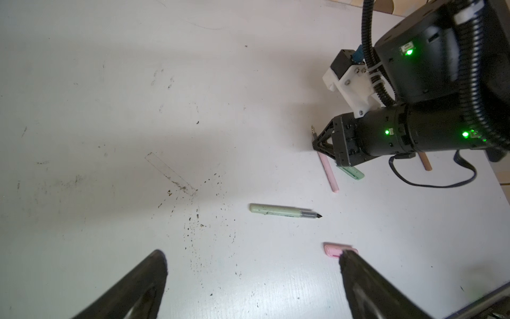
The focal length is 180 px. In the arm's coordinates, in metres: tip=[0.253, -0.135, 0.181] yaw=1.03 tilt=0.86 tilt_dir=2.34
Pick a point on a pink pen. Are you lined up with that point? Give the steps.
Pink pen: at (328, 174)
Where the gripper would land if it went straight down: (217, 241)
Gap right in the image ≈ 0.194 m
Gap up in the image ≈ 0.102 m
Image right, in the arm's axes = (cos(yaw), sin(yaw)) = (cos(1.03), sin(1.03)) = (0.515, 0.857)
Image up, in the arm's axes = (-sin(yaw), cos(yaw)) = (-0.857, 0.515)
Move = gap right * image right + gap up * image up = 0.194 * (0.515, 0.857) + 0.102 * (-0.857, 0.515) = (0.012, 0.219) m
New position = tip + move = (0.253, -0.135) + (0.012, 0.219) = (0.265, 0.084) m
Distance to move = sqrt(0.012^2 + 0.219^2) = 0.219 m
Lined up (within 0.02 m)? 0.219 >= 0.02, so no
